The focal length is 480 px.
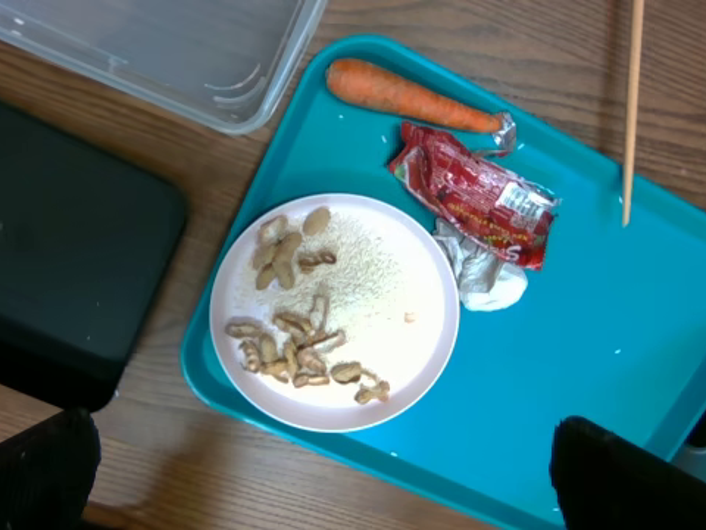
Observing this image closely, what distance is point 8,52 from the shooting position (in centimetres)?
31.8

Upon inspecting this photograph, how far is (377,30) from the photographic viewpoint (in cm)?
34.0

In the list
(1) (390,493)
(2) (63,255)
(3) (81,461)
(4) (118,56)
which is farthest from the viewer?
(1) (390,493)

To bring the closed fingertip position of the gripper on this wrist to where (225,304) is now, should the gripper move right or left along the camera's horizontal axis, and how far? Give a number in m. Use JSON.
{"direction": "left", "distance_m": 0.090}

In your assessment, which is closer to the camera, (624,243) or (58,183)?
(58,183)

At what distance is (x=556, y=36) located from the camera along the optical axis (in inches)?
13.92

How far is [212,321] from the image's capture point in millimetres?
353

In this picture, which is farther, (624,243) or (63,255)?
(624,243)

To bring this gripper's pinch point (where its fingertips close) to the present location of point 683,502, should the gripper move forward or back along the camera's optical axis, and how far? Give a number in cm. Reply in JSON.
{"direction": "back", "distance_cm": 3.0}

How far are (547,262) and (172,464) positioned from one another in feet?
1.147

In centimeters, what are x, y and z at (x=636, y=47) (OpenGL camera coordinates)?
(20.1, 15.5, -34.9)

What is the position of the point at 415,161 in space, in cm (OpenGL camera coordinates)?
(4.4, 7.4, -34.4)

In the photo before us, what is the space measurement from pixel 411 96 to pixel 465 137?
5.6cm

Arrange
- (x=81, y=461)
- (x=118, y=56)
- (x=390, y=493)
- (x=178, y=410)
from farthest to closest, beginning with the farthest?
(x=390, y=493) > (x=178, y=410) > (x=118, y=56) > (x=81, y=461)

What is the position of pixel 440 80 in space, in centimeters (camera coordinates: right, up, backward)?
(6.1, 12.9, -33.6)

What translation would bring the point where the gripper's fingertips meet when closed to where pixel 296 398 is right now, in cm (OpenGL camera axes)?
(-3.9, -7.3, -28.6)

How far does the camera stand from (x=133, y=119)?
1.099 ft

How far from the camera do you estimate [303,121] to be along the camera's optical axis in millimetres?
343

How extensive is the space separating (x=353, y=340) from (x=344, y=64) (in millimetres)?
201

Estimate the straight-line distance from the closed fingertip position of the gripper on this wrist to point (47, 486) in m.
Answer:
0.048

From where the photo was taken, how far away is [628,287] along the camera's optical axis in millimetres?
398

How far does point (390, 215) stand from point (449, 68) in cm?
11.5

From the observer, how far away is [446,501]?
41.0cm

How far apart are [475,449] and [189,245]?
0.966 ft

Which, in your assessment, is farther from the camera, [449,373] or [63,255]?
[449,373]

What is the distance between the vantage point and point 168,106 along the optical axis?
0.333 meters

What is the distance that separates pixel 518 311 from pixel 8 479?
1.226 feet
